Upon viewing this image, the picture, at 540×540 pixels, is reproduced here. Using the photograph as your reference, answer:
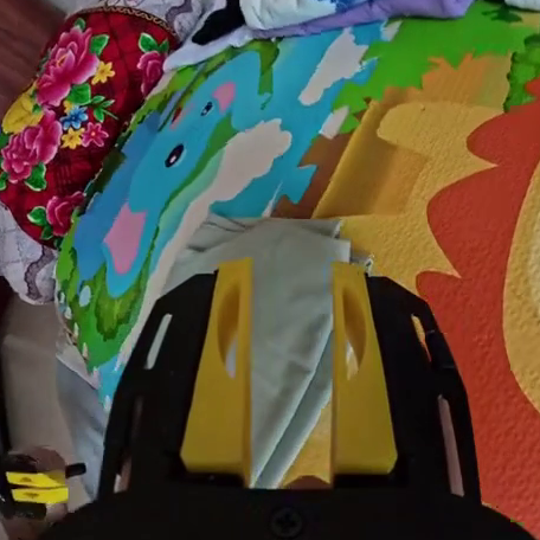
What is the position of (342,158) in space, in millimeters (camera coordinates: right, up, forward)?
(85, 132, 371)

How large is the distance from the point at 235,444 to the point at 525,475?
8.68 inches

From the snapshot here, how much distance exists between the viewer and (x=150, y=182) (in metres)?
0.699

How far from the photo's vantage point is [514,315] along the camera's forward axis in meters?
0.200

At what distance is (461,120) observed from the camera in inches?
11.20

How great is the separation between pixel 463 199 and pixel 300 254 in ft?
0.532

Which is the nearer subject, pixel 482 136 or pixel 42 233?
pixel 482 136

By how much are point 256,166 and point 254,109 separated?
149 mm

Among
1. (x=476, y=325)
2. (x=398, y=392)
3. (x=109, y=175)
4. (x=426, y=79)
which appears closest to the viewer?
(x=398, y=392)

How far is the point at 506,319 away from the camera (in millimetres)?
203

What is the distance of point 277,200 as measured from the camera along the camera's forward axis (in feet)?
1.362

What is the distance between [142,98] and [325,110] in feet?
2.765

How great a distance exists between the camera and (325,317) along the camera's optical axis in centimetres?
28.2

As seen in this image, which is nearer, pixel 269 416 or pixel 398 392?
pixel 398 392

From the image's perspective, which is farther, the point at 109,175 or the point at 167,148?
the point at 109,175

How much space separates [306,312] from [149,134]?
30.09 inches

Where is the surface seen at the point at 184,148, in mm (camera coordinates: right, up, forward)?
(-182, 254, 661)

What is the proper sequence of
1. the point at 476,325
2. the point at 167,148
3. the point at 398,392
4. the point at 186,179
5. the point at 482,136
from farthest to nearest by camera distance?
the point at 167,148
the point at 186,179
the point at 482,136
the point at 476,325
the point at 398,392

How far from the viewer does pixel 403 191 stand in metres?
0.302

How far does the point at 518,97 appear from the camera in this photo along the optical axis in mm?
249

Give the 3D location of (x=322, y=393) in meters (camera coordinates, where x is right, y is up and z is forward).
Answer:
(0.043, -0.102, 0.262)

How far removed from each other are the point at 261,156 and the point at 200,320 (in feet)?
1.398

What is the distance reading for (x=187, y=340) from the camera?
85 millimetres
